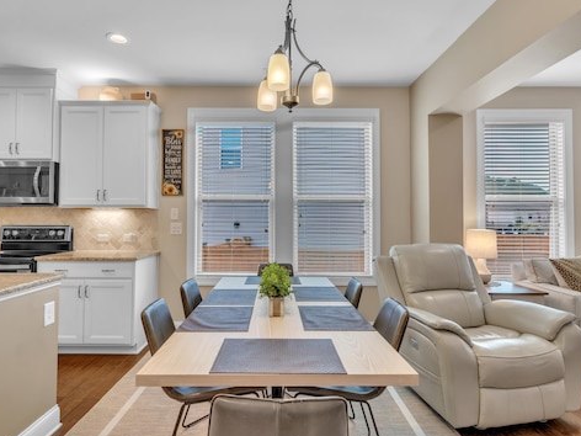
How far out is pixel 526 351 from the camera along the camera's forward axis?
2.32 metres

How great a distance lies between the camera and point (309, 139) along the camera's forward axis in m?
4.30

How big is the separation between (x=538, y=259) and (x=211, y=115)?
366 centimetres

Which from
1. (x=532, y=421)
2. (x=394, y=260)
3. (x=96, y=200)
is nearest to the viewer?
(x=532, y=421)

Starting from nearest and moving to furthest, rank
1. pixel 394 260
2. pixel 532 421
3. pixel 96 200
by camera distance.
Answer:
pixel 532 421 < pixel 394 260 < pixel 96 200

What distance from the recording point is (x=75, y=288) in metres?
3.58

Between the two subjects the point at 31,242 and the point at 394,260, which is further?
the point at 31,242

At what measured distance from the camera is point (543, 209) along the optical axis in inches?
170

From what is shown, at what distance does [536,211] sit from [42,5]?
491cm

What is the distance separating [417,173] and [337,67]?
1.39 metres

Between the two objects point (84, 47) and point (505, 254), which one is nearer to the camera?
point (84, 47)

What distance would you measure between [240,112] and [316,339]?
315 cm

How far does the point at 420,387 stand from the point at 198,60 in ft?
10.6

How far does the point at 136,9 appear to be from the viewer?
8.83 feet

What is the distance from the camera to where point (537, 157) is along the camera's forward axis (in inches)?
170

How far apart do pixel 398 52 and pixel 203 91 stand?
6.84 ft

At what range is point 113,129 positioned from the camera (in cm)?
389

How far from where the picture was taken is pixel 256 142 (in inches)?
169

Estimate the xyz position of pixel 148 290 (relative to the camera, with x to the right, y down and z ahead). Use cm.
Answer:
(-146, 74, 396)

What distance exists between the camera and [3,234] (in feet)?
13.1

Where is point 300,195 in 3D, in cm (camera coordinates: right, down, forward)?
(11, -25, 430)

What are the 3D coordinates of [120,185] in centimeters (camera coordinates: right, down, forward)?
(-173, -33, 388)
